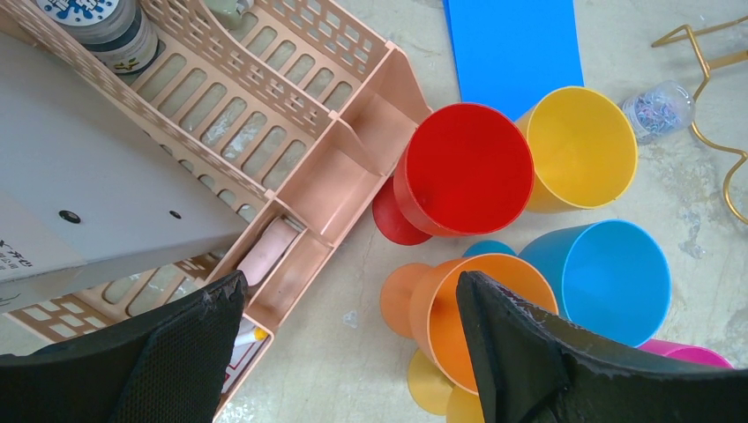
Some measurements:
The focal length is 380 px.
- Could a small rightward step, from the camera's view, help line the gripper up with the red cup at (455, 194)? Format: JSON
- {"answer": "yes"}
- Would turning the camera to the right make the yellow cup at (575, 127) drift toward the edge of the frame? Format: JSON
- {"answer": "no"}
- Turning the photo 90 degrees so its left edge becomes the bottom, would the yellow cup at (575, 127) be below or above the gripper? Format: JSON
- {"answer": "above"}
